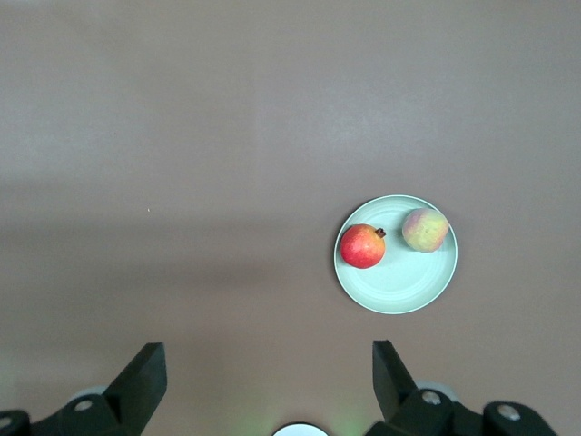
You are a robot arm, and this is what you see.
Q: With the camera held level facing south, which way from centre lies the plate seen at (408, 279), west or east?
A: west
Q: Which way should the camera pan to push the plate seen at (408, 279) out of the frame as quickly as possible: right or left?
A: left
